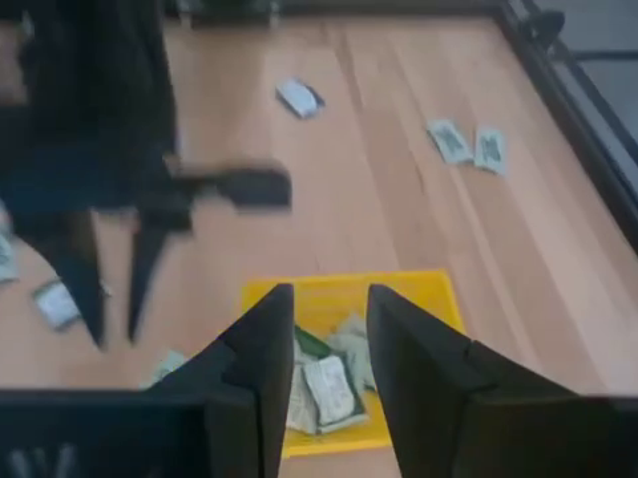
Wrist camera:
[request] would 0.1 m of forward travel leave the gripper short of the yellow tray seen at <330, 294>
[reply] Yes.
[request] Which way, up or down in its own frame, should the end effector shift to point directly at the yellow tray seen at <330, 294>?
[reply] Down.
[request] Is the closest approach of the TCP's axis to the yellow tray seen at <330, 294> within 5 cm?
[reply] No.
